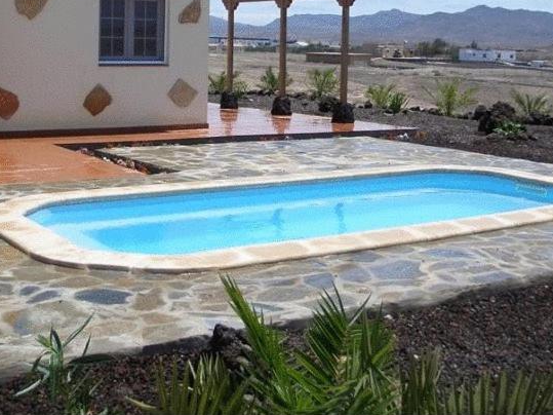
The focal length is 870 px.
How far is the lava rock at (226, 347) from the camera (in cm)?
427.3
